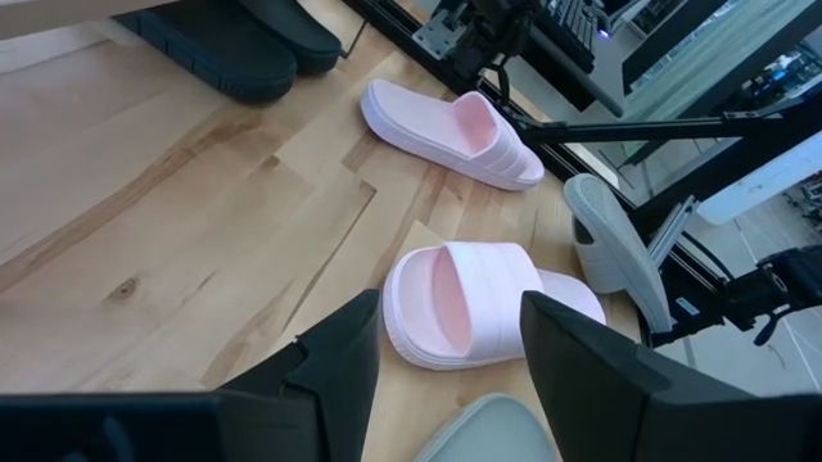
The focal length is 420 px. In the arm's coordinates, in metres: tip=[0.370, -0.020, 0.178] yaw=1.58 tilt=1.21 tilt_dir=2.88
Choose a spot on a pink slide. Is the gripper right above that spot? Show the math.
Pink slide: at (457, 134)
Going straight down, the gripper lands: below the image
Gap right in the image ≈ 0.127 m
Gap up in the image ≈ 0.354 m
Image right, in the arm's axes = (cos(yaw), sin(yaw)) = (cos(1.58), sin(1.58)) = (-0.009, 1.000)
Image up, in the arm's axes = (-sin(yaw), cos(yaw)) = (-1.000, -0.009)
Move = gap right × image right + gap up × image up = 0.127 × (-0.009, 1.000) + 0.354 × (-1.000, -0.009) = (-0.355, 0.124) m
Goal = tip + move = (0.370, -0.020) + (-0.355, 0.124) = (0.015, 0.104) m
Distance to move = √((-0.355)² + 0.124²) = 0.376 m
Lined up (within 0.02 m)? 0.376 ≥ 0.02, so no
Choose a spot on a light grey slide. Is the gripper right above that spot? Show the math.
Light grey slide: at (612, 252)
Going straight down, the gripper lands: below the image
Gap right in the image ≈ 0.306 m
Gap up in the image ≈ 0.240 m
Image right, in the arm's axes = (cos(yaw), sin(yaw)) = (cos(1.58), sin(1.58)) = (-0.009, 1.000)
Image up, in the arm's axes = (-sin(yaw), cos(yaw)) = (-1.000, -0.009)
Move = gap right × image right + gap up × image up = 0.306 × (-0.009, 1.000) + 0.240 × (-1.000, -0.009) = (-0.243, 0.304) m
Goal = tip + move = (0.370, -0.020) + (-0.243, 0.304) = (0.127, 0.284) m
Distance to move = √((-0.243)² + 0.304²) = 0.389 m
Lined up (within 0.02 m)? 0.389 ≥ 0.02, so no
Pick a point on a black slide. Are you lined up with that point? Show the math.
Black slide: at (201, 31)
Going straight down, the gripper lands: below the image
Gap right in the image ≈ -0.133 m
Gap up in the image ≈ 0.288 m
Image right, in the arm's axes = (cos(yaw), sin(yaw)) = (cos(1.58), sin(1.58)) = (-0.009, 1.000)
Image up, in the arm's axes = (-sin(yaw), cos(yaw)) = (-1.000, -0.009)
Move = gap right × image right + gap up × image up = -0.133 × (-0.009, 1.000) + 0.288 × (-1.000, -0.009) = (-0.287, -0.136) m
Goal = tip + move = (0.370, -0.020) + (-0.287, -0.136) = (0.083, -0.156) m
Distance to move = √((-0.287)² + (-0.136)²) = 0.318 m
Lined up (within 0.02 m)? 0.318 ≥ 0.02, so no
